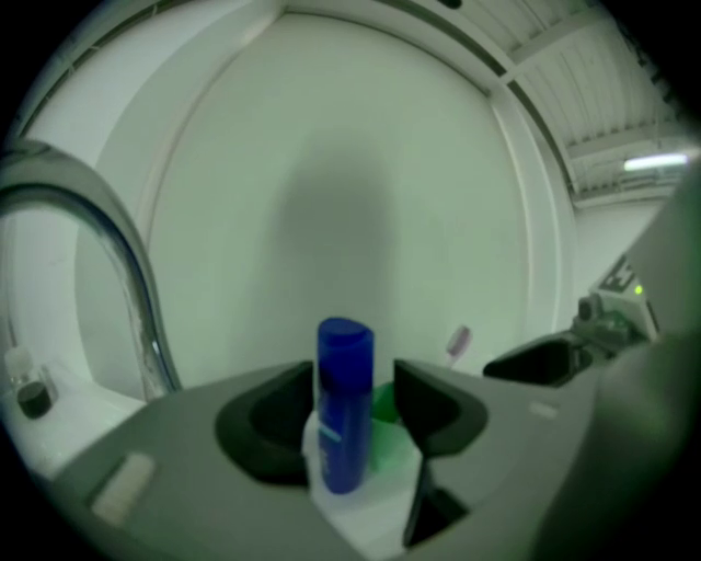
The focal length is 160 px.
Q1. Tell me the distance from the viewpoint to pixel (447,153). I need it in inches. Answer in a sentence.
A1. The distance between the lens and pixel (447,153) is 17.0in.

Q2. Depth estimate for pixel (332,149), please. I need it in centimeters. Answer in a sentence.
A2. The distance from the camera to pixel (332,149) is 31.1cm.

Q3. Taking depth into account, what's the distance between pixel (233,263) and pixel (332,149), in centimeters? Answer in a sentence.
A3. A string stretched from pixel (233,263) to pixel (332,149) would measure 31.6cm.

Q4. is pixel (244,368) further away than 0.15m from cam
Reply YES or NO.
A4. YES

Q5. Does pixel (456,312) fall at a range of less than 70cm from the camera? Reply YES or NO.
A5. YES

